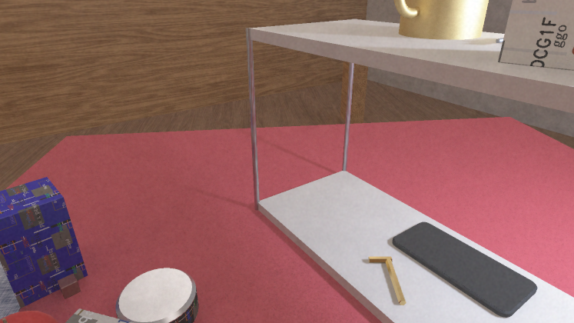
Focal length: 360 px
What distance separates the box at (x=32, y=238) from the camera?
I'd say 16.1in.
Say the depth of the surface at (x=21, y=192).
Roughly 16.8in from the viewpoint.
What depth does the camera see the can at (x=159, y=304) at?
It's 15.2in away.
